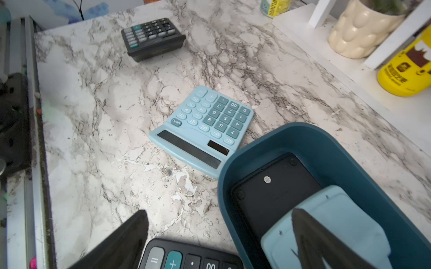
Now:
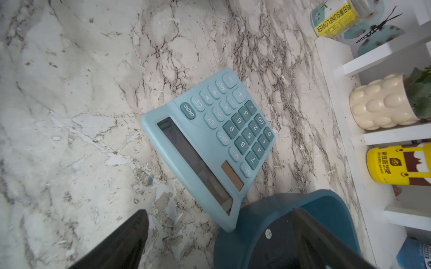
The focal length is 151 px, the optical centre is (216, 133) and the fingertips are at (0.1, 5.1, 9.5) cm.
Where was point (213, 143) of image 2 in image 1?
[197, 133]
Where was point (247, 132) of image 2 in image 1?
[223, 117]
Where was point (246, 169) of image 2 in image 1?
[228, 139]
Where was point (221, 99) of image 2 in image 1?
[197, 106]
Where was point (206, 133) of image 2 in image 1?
[191, 130]
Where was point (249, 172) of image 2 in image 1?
[231, 141]
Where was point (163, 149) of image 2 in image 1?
[169, 149]
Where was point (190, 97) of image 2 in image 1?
[175, 114]
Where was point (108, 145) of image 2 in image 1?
[143, 161]
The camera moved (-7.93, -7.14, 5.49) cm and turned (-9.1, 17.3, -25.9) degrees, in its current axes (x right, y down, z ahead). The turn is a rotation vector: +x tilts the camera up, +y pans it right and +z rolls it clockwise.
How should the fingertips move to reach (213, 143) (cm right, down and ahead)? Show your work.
Match in image 1: (197, 133)
Lens distortion: small
With the camera's turn undone = (197, 133) rotated by (9.1, -17.3, 25.9) degrees = (156, 88)
Shift in x = 156 - 213 = -57 px
Pixels from centre = 156 - 216 = -60 px
Depth = (focal length * move right - pixels from centre * move ahead) / shift = (151 * (-7.93) - (-60) * 5.49) / (-57) = (-1197.43 - (-329.4)) / (-57) = -868.03 / (-57) = 15.2 cm
Right of the camera = (x - centre x) * depth / focal length = (213 - 216) * 15.2 / 151 = -0.3 cm
Down from the camera = (y - centre y) * depth / focal length = (143 - 133) * 15.2 / 151 = 1.0 cm
Offset = (right, down, depth) - fingertips = (-0.3, 1.0, 15.2) - (0.1, 5.1, 9.5) = (-0.4, -4.1, 5.7) cm
Would the fingertips close on that exact spot? no
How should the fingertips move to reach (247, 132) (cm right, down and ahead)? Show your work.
Match in image 1: (223, 117)
Lens distortion: small
With the camera's turn undone = (223, 117) rotated by (9.1, -17.3, 25.9) degrees = (190, 87)
Shift in x = 190 - 247 = -57 px
Pixels from centre = 190 - 216 = -26 px
Depth = (focal length * move right - pixels from centre * move ahead) / shift = (151 * (-7.93) - (-26) * 5.49) / (-57) = (-1197.43 - (-142.74)) / (-57) = -1054.69 / (-57) = 18.5 cm
Right of the camera = (x - centre x) * depth / focal length = (247 - 216) * 18.5 / 151 = 3.8 cm
Down from the camera = (y - centre y) * depth / focal length = (132 - 133) * 18.5 / 151 = -0.1 cm
Offset = (right, down, depth) - fingertips = (3.8, -0.1, 18.5) - (0.1, 5.1, 9.5) = (3.7, -5.2, 9.0) cm
Would the fingertips close on that exact spot? no
